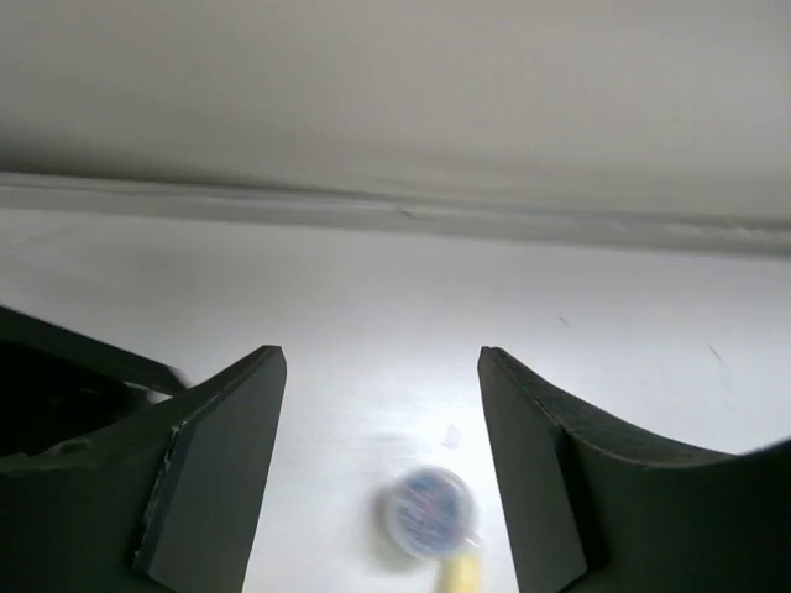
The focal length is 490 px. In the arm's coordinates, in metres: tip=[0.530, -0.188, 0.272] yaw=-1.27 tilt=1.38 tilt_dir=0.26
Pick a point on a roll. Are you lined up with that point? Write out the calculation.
Roll: at (424, 509)
Spot straight below the gripper: (329, 475)
Offset right in the picture ≈ 0.064 m
Offset up in the picture ≈ -0.026 m
Picture right, in the arm's axes = (cos(yaw), sin(yaw)) = (cos(-1.27), sin(-1.27)) = (0.296, -0.955)
Picture up, in the arm's axes = (-sin(yaw), cos(yaw)) = (0.955, 0.296)
Move = offset right × picture right + offset up × picture up = 0.064 × (0.296, -0.955) + (-0.026) × (0.955, 0.296) = (-0.006, -0.069) m
Goal = tip + move = (0.530, -0.188) + (-0.006, -0.069) = (0.524, -0.257) m
Distance to move = √((-0.006)² + (-0.069)²) = 0.069 m
Lined up (within 0.02 m)? 0.069 ≥ 0.02, so no
